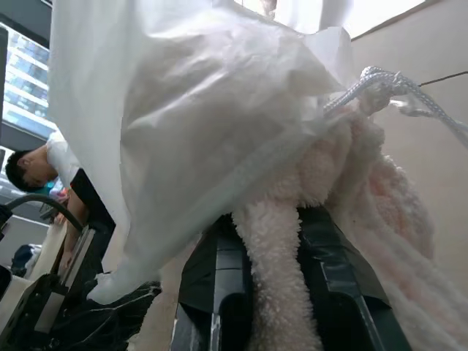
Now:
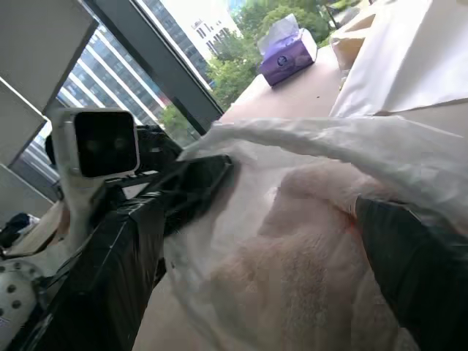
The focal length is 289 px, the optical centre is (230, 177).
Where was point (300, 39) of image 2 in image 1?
out of view
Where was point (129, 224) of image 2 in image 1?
on the gripper
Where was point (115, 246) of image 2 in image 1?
on the gripper
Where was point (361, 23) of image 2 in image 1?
out of view
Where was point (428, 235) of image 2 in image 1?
on the gripper
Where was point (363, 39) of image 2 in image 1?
out of view
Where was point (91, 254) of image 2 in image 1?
on the gripper
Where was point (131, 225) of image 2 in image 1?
on the gripper
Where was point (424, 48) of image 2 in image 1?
out of view
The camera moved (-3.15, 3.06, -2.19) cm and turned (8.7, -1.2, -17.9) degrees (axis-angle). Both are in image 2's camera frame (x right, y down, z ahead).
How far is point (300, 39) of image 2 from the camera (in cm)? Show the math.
In image 1: out of view, so can't triangulate
Depth ≈ 58.2 cm
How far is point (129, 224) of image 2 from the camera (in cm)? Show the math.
In image 1: it moves with the camera, so can't triangulate
Depth ≈ 7.2 cm
